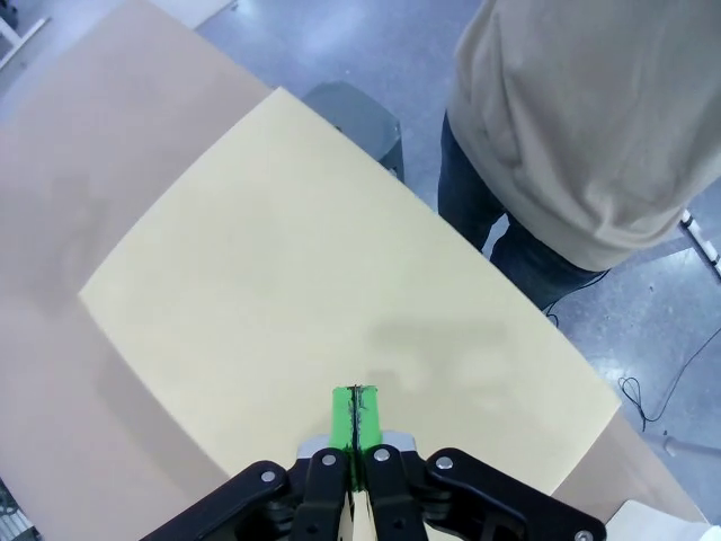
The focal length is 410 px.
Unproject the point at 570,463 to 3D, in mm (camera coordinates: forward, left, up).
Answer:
(186, -116, -97)

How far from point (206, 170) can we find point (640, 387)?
141.7cm

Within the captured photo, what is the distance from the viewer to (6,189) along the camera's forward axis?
0.504m

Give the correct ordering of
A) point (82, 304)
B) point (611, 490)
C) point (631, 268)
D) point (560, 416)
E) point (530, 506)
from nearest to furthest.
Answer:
point (530, 506)
point (560, 416)
point (611, 490)
point (82, 304)
point (631, 268)

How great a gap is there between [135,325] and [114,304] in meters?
0.018

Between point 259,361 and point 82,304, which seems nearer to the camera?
point 259,361

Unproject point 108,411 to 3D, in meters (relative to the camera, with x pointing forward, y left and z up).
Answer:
(0.399, 0.283, -0.148)

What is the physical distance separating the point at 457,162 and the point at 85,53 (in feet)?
2.146

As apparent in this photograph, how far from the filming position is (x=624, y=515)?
0.932 feet

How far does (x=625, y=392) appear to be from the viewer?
3.643 ft

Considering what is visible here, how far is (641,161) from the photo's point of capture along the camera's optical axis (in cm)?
27.7

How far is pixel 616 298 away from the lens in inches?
45.54

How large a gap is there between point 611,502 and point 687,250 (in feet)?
4.272

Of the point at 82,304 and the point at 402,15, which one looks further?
the point at 402,15

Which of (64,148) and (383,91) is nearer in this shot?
(64,148)

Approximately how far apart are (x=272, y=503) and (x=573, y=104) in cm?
36.2

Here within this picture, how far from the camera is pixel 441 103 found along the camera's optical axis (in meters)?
1.264

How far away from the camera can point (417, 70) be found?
129.3cm

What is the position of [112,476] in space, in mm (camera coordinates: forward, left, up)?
(389, 286, -228)

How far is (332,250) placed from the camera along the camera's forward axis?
217 mm

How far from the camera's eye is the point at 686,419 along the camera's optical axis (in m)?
1.048

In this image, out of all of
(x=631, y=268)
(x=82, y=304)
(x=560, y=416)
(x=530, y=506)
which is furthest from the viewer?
(x=631, y=268)

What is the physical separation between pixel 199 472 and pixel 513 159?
468 mm
